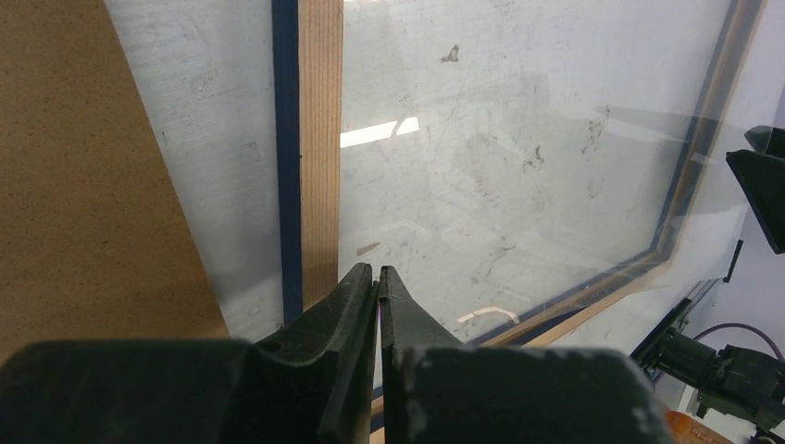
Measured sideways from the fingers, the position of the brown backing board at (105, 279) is 7.8 cm to the left.
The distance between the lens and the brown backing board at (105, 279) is 11.6 cm.
